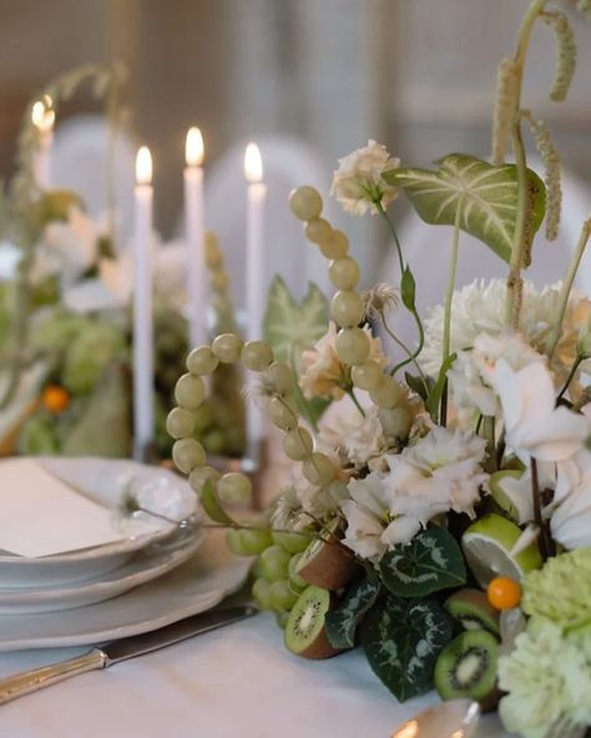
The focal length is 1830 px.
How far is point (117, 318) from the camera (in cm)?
183.0
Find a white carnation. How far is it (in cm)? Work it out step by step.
Location: (364, 180)
Edges: (347, 211), (383, 146)
Apparent size = √((383 − 347)² + (211 − 146)²) = 74 px
Real size ≈ 4.9 cm
Depth = focal length × real size / apparent size = 1830 × 4.9 / 74 = 121.2 cm
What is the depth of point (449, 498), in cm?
114.8
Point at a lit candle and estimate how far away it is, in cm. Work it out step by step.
Location: (144, 308)
Edges: (141, 458), (144, 146)
Apparent size = √((144 − 141)² + (458 − 146)²) = 312 px
Real size ≈ 28.3 cm
Depth = focal length × real size / apparent size = 1830 × 28.3 / 312 = 166.0 cm
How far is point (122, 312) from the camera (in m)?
1.840
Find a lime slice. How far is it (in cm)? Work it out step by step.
Location: (498, 550)
Edges: (464, 534), (539, 567)
Apparent size = √((539 − 464)² + (567 − 534)²) = 82 px
Real size ≈ 5.2 cm
Depth = focal length × real size / apparent size = 1830 × 5.2 / 82 = 116.0 cm
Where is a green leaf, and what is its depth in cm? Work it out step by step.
Location: (473, 198)
Edges: (384, 173), (542, 217)
Apparent size = √((542 − 384)² + (217 − 173)²) = 164 px
Real size ≈ 10.7 cm
Depth = focal length × real size / apparent size = 1830 × 10.7 / 164 = 119.4 cm
